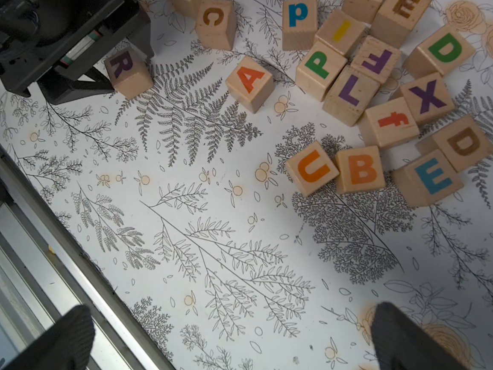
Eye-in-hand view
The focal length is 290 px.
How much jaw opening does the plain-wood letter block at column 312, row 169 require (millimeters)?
31 millimeters
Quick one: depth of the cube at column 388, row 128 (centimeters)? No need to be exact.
21 centimeters
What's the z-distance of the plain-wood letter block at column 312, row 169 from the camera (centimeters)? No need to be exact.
22 centimeters
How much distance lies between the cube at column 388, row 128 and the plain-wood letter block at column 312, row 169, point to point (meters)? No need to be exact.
0.06 meters
